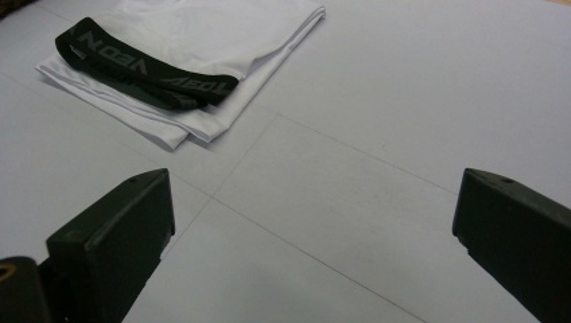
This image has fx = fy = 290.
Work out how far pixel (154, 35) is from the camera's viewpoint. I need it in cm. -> 29.9
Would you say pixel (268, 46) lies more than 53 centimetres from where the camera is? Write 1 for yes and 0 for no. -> 0
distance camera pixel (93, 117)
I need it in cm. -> 25.7
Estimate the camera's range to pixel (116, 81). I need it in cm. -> 26.5
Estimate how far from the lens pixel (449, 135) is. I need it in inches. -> 9.5
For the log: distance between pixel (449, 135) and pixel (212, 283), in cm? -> 21.5
